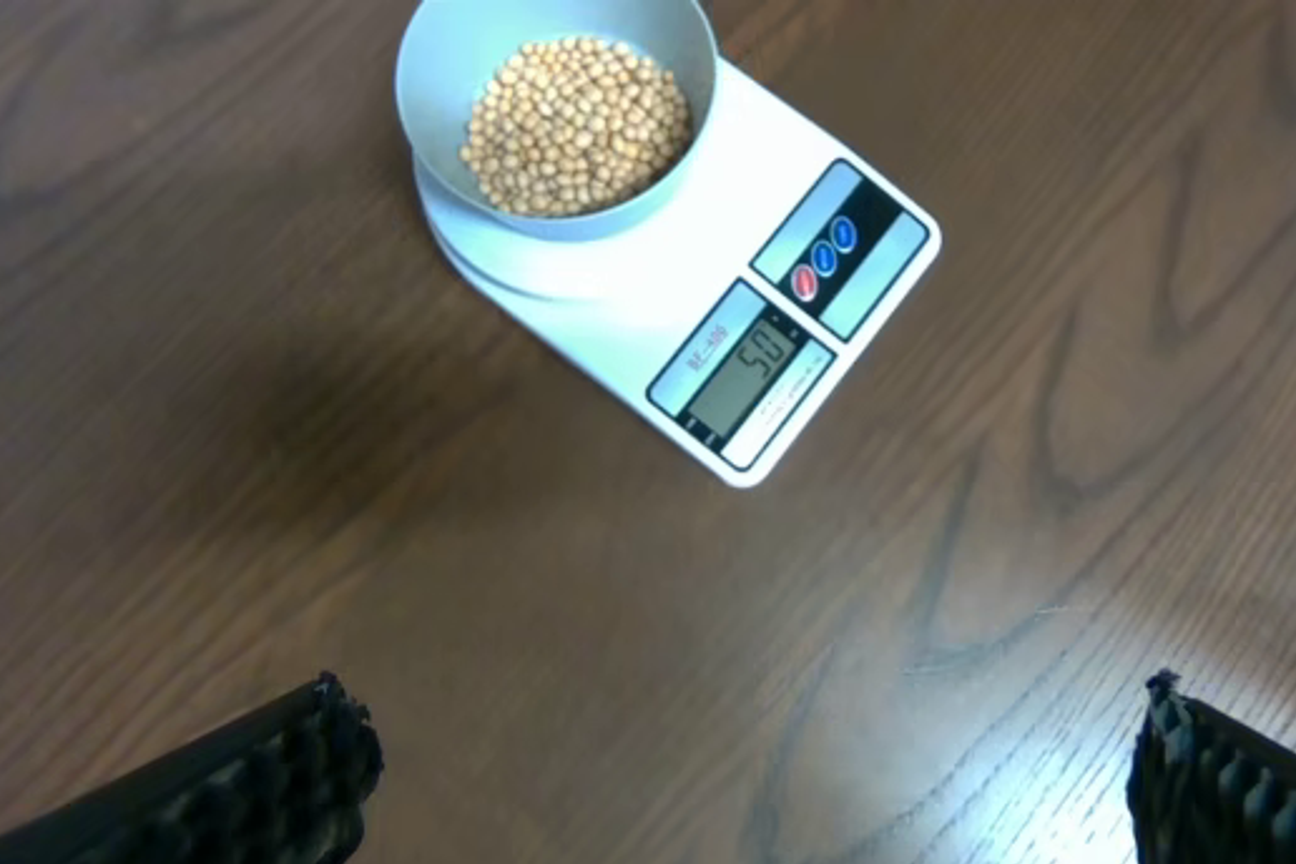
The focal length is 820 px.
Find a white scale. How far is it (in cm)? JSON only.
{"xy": [717, 310], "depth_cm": 35.4}
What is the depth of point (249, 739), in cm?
7.8
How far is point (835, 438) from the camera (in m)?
0.37
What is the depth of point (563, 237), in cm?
32.5
